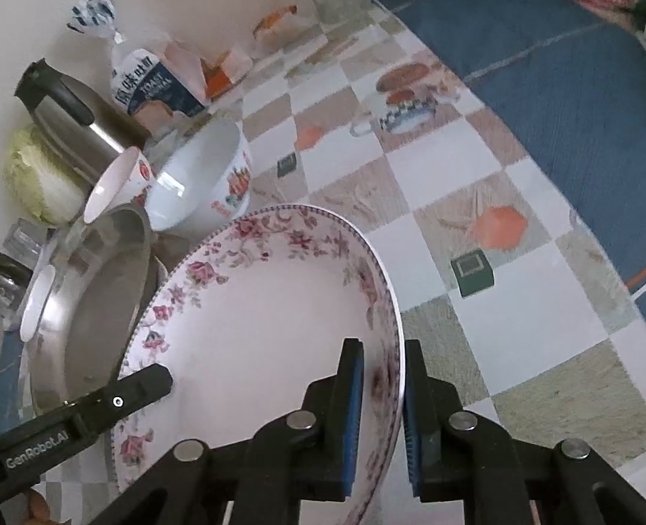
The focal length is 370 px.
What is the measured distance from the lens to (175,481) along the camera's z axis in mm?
62

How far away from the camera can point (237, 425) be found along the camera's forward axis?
0.548 feet

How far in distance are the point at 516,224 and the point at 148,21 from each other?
63.6cm

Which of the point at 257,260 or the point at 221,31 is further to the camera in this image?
the point at 221,31

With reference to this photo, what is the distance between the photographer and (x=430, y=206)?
0.734 ft

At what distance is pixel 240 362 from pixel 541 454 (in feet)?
0.488

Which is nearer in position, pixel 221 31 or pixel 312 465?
pixel 312 465

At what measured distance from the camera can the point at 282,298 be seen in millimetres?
182

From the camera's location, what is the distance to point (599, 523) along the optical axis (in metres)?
0.038

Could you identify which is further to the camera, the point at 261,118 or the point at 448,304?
the point at 261,118

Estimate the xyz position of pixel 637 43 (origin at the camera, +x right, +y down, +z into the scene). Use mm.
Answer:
(273, -200, 191)

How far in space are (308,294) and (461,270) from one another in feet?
0.284

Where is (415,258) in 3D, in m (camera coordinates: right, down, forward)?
(0.055, -0.002, 0.212)

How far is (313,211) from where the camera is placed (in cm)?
17.1

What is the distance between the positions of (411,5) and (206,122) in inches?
12.59

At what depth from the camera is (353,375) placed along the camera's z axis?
0.102 metres

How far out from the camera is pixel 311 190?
0.289 meters
